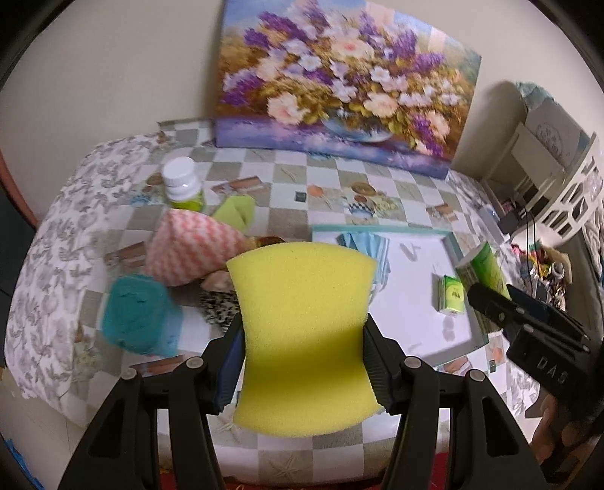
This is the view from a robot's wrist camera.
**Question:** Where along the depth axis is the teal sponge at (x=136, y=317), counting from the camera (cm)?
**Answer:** 18.9 cm

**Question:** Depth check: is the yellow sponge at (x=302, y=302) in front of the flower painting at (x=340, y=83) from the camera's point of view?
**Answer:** yep

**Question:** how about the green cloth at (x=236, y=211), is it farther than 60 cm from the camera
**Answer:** nope

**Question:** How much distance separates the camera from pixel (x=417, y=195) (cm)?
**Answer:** 46.4 cm

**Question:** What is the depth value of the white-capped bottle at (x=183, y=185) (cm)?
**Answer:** 28.7 cm

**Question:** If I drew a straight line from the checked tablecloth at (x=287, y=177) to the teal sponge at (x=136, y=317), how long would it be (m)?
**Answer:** 0.356 m

